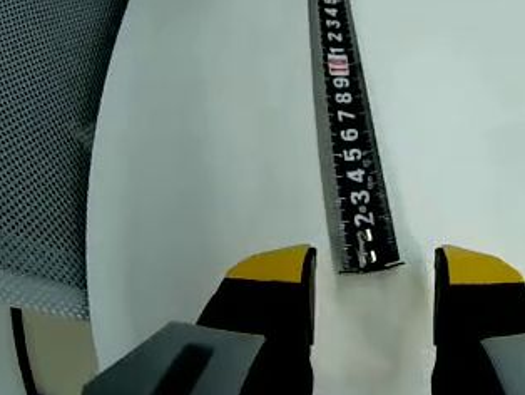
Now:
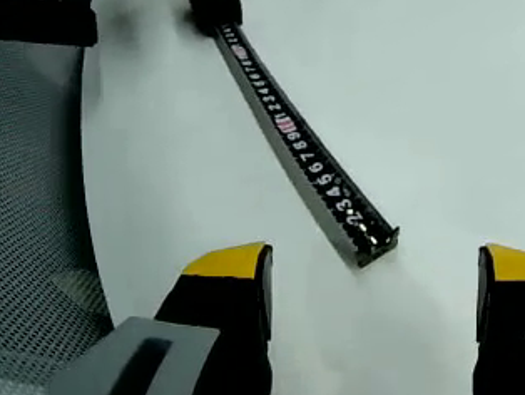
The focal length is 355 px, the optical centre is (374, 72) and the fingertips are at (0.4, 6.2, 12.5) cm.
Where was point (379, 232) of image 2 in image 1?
[382, 251]
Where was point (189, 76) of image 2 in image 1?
out of view
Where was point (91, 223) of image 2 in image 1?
[101, 111]
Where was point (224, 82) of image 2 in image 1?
out of view
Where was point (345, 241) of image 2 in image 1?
[340, 244]
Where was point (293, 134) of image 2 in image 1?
[341, 80]
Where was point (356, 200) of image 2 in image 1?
[376, 198]
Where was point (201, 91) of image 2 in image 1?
out of view
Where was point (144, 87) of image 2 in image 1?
out of view
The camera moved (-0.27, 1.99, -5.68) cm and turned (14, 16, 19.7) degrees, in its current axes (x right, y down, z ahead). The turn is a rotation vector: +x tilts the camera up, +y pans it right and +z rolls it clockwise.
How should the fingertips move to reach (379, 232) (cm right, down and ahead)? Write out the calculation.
In image 1: (382, 251)
Lens distortion: large, but it mostly cancels out here
Corrected for the turn = (382, 251) rotated by (-14, -16, -19.7) degrees = (364, 381)
Parallax in y = 381 - 232 = 149 px
Pixels from centre = 381 - 72 = 309 px
Depth = (focal length × move down - pixels from centre × move ahead) / parallax = (355 × 1.99 - 309 × (-5.68)) / 149 = (706.45 - (-1755.12)) / 149 = 2461.57 / 149 = 16.5 cm
Right of the camera ≈ 0.2 cm
Down from the camera ≈ 8.1 cm
From the fingertips = (right, down, depth) - fingertips = (0.2, 8.1, 16.5) - (0.4, 6.2, 12.5) = (-0.2, 1.9, 4.0) cm
Would the fingertips close on that exact spot? no
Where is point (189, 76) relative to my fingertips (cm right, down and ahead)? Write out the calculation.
In image 1: out of view, so can't triangulate
Depth ≈ 26.9 cm
Right of the camera ≈ -15.5 cm
Down from the camera ≈ 0.3 cm
From the fingertips = (right, down, depth) - fingertips = (-15.5, 0.3, 26.9) - (0.4, 6.2, 12.5) = (-15.9, -5.9, 14.4) cm
Would the fingertips close on that exact spot? no
